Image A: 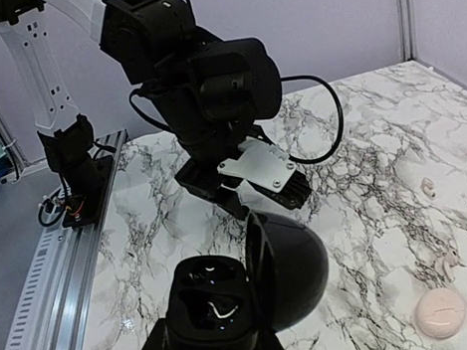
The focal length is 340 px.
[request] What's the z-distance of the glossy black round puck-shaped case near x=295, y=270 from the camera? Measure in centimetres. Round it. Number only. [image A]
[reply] 7
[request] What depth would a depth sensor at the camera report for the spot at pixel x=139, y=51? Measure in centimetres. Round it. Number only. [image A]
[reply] 28
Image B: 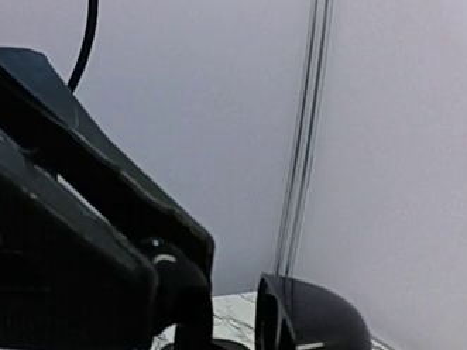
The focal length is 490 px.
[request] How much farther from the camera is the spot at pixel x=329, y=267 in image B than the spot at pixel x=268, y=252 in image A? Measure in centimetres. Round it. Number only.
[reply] 82
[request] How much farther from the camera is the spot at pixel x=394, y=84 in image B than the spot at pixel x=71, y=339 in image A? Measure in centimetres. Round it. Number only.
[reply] 44
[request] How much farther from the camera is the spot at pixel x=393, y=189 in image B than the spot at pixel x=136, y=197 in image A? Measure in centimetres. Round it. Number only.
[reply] 24
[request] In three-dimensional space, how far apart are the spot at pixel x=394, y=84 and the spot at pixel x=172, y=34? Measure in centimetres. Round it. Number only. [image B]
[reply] 38
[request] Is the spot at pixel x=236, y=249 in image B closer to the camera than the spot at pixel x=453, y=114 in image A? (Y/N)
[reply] N
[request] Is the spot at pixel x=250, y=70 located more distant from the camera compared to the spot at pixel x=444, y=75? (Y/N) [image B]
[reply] Y
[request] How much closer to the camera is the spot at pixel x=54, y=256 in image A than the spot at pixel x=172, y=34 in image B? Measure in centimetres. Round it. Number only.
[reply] 31
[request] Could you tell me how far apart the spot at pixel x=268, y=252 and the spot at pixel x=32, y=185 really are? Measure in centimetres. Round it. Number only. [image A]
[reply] 75
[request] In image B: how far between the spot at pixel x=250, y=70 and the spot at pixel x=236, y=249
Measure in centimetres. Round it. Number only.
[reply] 34
